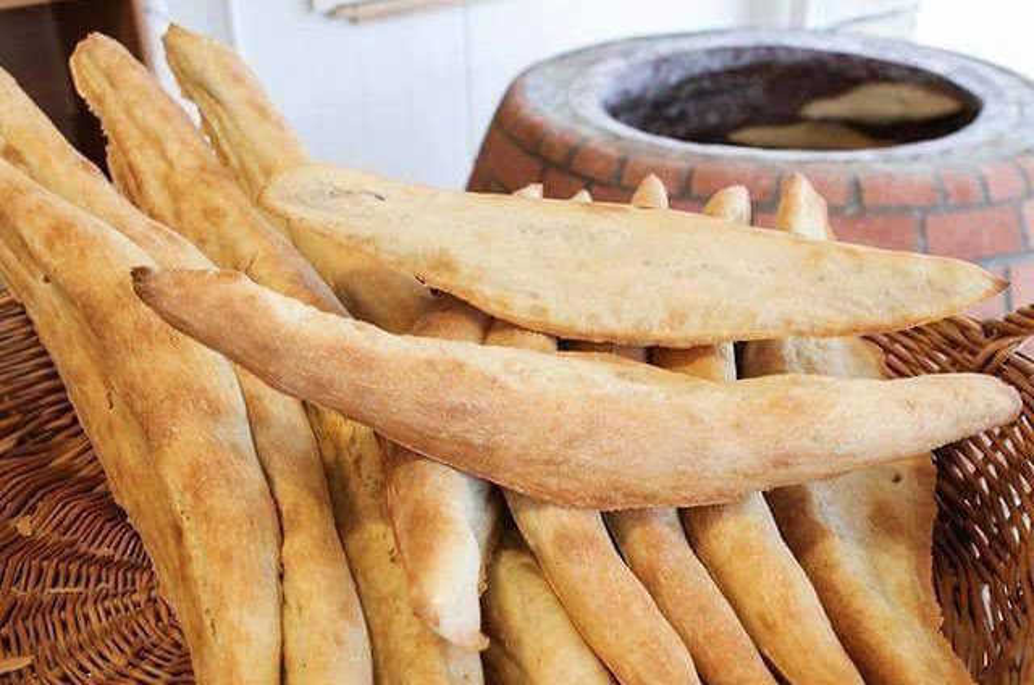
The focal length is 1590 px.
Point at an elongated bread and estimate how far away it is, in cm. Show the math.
Location: (569, 401)
Opposite edges: (142, 298), (1015, 414)
Apparent span = √((1015 - 142)² + (414 - 298)²) = 881 px
True span ≈ 38.9 cm
Depth = focal length · true span / apparent span = 1590 · 38.9 / 881 = 70.2 cm
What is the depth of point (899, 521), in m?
0.80
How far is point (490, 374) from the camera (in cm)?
70.1
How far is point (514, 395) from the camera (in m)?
0.70
